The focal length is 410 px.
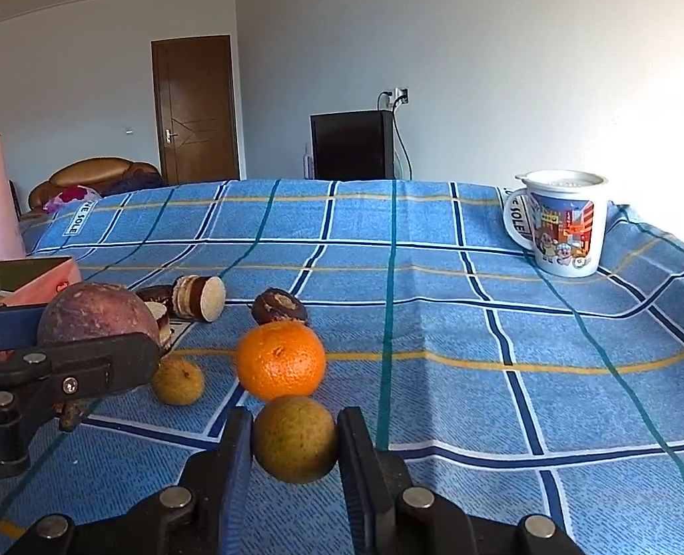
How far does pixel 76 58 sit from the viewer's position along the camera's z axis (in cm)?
315.6

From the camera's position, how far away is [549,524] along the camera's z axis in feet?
0.199

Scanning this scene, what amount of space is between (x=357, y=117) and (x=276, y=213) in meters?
1.460

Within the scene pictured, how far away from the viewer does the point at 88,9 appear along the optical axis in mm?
3030

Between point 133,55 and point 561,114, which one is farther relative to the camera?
point 133,55

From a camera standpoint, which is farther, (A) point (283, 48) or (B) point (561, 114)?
(A) point (283, 48)

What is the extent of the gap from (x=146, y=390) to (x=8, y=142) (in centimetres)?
460.0

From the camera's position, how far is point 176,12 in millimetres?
3530

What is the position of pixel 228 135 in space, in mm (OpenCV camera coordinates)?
(-1239, -1636, 4335)

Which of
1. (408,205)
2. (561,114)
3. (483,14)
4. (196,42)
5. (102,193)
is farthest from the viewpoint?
(196,42)

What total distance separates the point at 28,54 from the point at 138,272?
14.882 ft

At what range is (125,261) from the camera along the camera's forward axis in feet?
1.436

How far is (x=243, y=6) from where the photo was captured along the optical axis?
11.686 feet

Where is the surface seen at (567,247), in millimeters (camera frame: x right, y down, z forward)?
(228, -34, 367)

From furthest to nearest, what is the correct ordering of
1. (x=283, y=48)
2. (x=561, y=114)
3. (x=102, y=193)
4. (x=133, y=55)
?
(x=133, y=55), (x=102, y=193), (x=283, y=48), (x=561, y=114)

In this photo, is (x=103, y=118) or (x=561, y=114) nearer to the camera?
(x=561, y=114)

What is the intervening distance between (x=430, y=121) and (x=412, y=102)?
0.150m

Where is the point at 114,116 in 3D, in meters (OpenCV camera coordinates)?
(-2.317, -1.759, 3.589)

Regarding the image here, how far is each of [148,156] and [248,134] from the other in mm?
1115

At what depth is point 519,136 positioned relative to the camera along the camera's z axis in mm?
1231

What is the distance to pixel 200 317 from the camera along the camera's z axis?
0.282 m

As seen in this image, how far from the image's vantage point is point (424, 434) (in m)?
0.170

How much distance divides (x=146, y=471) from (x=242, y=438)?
9.1 centimetres
